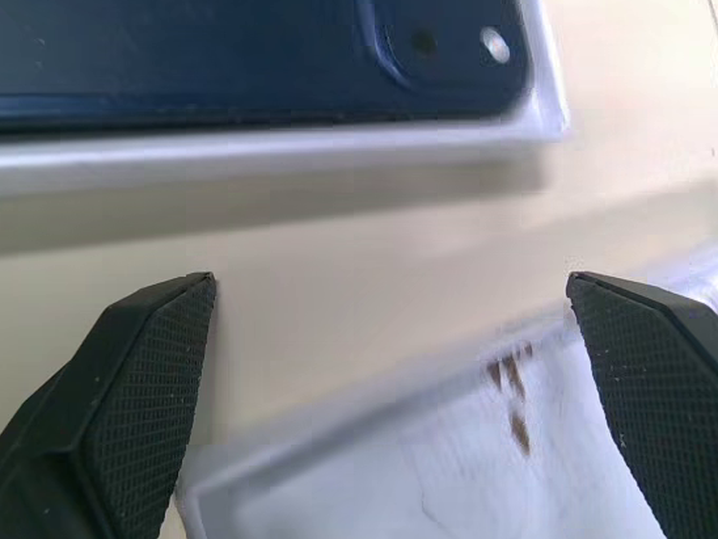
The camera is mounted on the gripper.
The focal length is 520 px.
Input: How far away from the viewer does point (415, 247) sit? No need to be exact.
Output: Roughly 12 cm from the viewpoint.
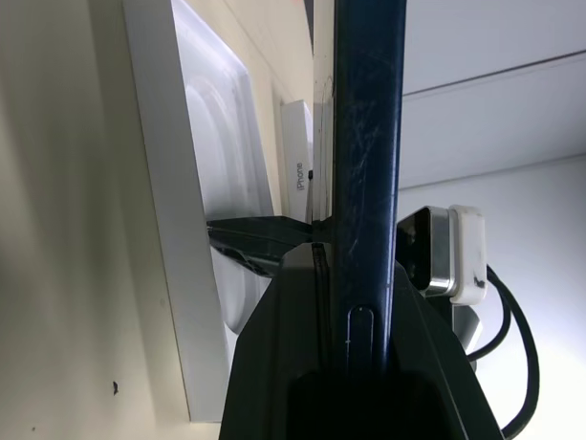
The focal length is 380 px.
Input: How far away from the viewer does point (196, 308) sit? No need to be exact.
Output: Roughly 17 cm from the viewpoint.
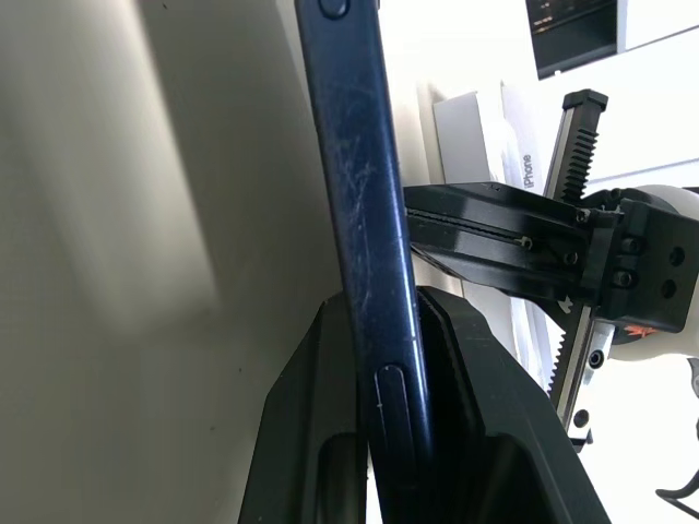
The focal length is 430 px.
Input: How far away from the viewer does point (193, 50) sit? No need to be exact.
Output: Roughly 9 cm from the viewpoint.
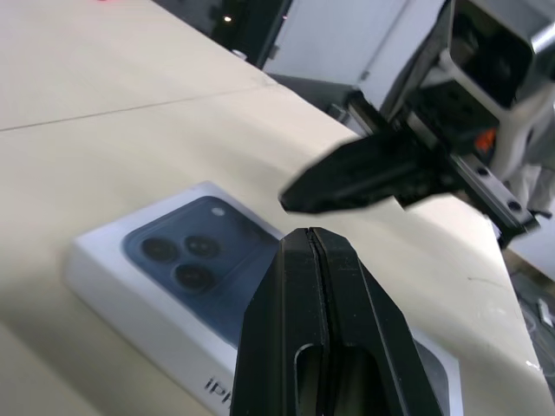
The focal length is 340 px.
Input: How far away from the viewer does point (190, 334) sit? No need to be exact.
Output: Roughly 12 cm from the viewpoint.
